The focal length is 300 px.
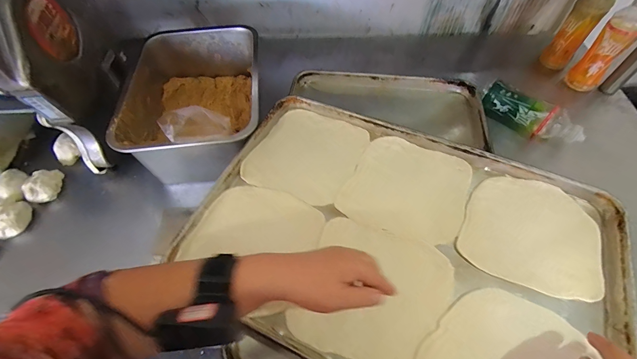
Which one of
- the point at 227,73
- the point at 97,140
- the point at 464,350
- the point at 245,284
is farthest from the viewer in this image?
the point at 227,73

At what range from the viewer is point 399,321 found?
40.4cm

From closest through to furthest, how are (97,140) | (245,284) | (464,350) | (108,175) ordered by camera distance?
(245,284) < (464,350) < (97,140) < (108,175)

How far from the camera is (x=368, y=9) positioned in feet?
2.92

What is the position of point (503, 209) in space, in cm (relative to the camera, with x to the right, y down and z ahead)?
(29.7, 4.7, 48.7)

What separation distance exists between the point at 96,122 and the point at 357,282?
1.823 ft

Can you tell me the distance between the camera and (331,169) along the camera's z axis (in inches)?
21.06

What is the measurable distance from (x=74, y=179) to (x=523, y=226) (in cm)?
87.0

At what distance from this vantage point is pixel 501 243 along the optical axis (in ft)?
1.49

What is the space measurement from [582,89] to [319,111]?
0.69 metres

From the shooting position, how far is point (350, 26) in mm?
934

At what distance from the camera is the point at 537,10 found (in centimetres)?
89.2

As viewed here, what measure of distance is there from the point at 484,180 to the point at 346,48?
58.0 centimetres

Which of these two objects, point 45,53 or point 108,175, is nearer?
point 45,53

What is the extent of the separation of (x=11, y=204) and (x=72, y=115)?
252mm

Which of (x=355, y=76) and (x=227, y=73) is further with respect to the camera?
(x=227, y=73)

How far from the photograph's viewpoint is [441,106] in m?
0.67

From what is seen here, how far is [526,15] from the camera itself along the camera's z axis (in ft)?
2.97

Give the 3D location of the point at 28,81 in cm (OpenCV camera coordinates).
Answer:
(-42.3, -14.2, 44.3)

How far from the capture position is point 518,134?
0.70 metres

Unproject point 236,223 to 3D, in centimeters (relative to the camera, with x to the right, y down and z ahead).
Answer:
(-13.2, 7.1, 48.9)

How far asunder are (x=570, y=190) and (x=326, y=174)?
0.40 metres

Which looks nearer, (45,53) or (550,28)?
(45,53)
